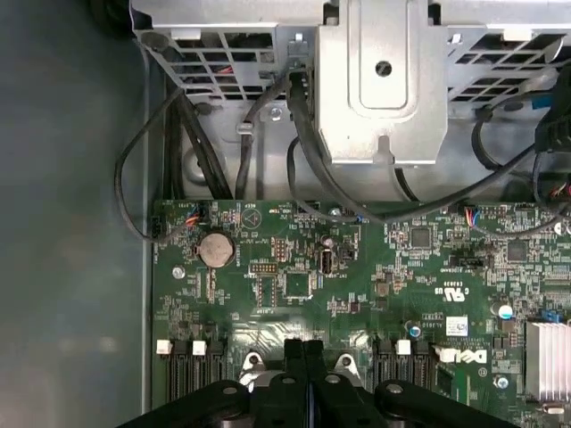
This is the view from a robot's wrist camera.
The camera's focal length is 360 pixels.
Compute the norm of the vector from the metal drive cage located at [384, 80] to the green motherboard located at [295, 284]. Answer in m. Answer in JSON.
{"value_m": 0.126}
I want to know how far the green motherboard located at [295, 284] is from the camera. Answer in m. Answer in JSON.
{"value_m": 0.213}
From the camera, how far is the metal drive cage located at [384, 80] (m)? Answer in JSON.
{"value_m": 0.132}
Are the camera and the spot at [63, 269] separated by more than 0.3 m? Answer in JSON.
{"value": false}
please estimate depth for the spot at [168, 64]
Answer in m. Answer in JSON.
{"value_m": 0.170}
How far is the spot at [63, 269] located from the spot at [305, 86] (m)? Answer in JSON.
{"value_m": 0.123}
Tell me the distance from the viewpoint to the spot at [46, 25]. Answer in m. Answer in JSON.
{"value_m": 0.121}
